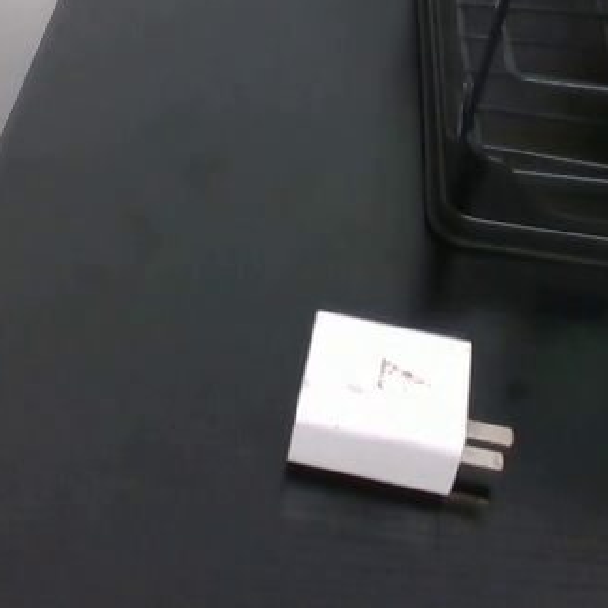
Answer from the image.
From the rack seen at column 541, row 164 to the white plug adapter seen at column 383, row 407 it is 178 mm.
From the image, the width of the white plug adapter seen at column 383, row 407 is estimated at 51 mm.
The rack seen at column 541, row 164 is at a depth of 495 mm.
